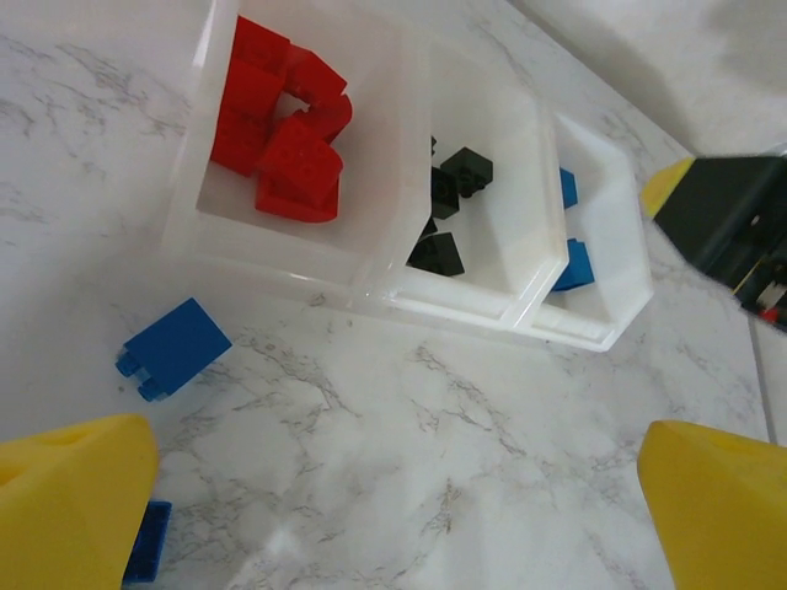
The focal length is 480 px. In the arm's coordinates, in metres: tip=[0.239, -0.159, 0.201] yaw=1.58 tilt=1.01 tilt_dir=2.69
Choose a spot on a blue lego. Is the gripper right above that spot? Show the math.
Blue lego: pixel (170, 350)
Spot straight below the gripper: (182, 453)
Offset right in the image ≈ -0.019 m
Offset up in the image ≈ 0.045 m
Image right, in the arm's axes = (cos(yaw), sin(yaw)) = (cos(1.58), sin(1.58)) = (-0.009, 1.000)
Image up, in the arm's axes = (-sin(yaw), cos(yaw)) = (-1.000, -0.009)
Move = offset right · image right + offset up · image up = -0.019 · (-0.009, 1.000) + 0.045 · (-1.000, -0.009) = (-0.045, -0.019) m
Target = tip + move = (0.239, -0.159) + (-0.045, -0.019) = (0.194, -0.178) m
Length of the move = √((-0.045)² + (-0.019)²) = 0.049 m
Lined up (within 0.02 m)? 0.049 ≥ 0.02, so no
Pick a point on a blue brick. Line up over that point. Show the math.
Blue brick: pixel (578, 275)
Spot straight below the gripper: (182, 453)
Offset right in the image ≈ 0.298 m
Offset up in the image ≈ 0.154 m
Image right, in the arm's axes = (cos(yaw), sin(yaw)) = (cos(1.58), sin(1.58)) = (-0.009, 1.000)
Image up, in the arm's axes = (-sin(yaw), cos(yaw)) = (-1.000, -0.009)
Move = offset right · image right + offset up · image up = 0.298 · (-0.009, 1.000) + 0.154 · (-1.000, -0.009) = (-0.157, 0.297) m
Target = tip + move = (0.239, -0.159) + (-0.157, 0.297) = (0.082, 0.138) m
Length of the move = √((-0.157)² + 0.297²) = 0.336 m
Lined up already (within 0.02 m)? 0.336 ≥ 0.02, so no
